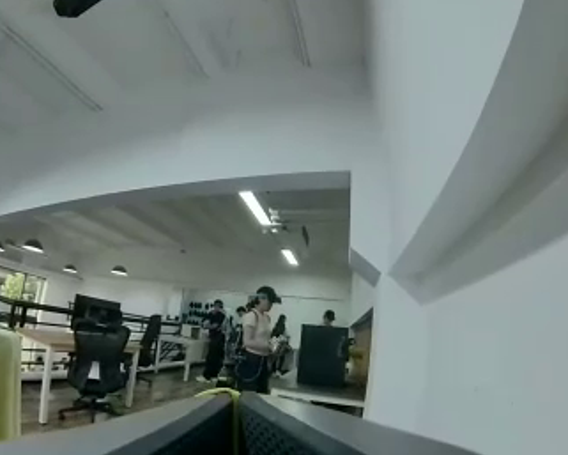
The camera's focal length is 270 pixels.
Input: Is the separation between the spot at pixel (259, 50) and the camera under 1 metre?
Output: no
Input: Is the separation between the spot at pixel (407, 415) and the camera under 2 metres?
Output: yes
Input: Is the separation between the spot at pixel (115, 46) and the camera under 1 metre?
Output: no
Input: Is the separation between the spot at pixel (317, 367) and the camera under 4 metres?
Output: yes
Input: Is the separation between the spot at pixel (315, 211) and the camera under 2.6 metres?
Output: no
